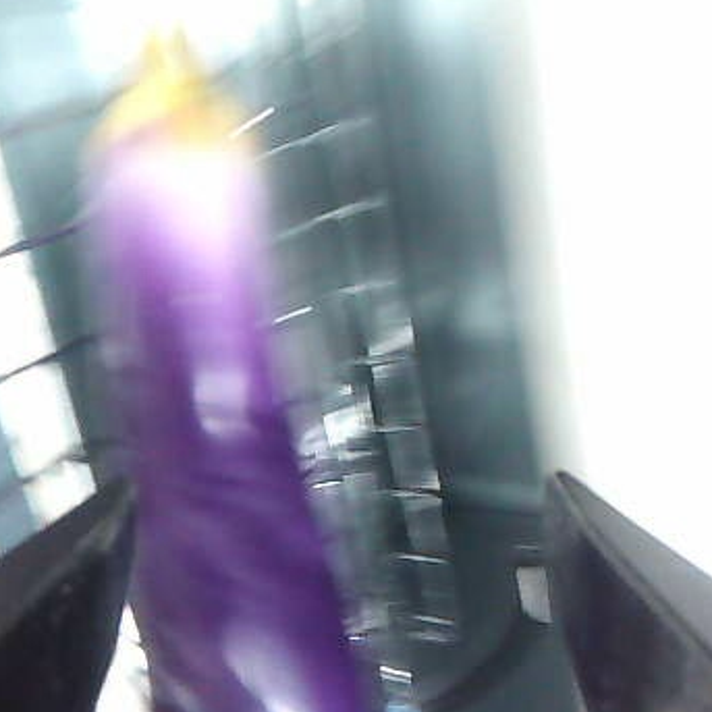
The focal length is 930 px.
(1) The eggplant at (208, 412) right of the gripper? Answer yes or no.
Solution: no
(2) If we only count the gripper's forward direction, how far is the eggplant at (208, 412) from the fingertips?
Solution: 0.052 meters
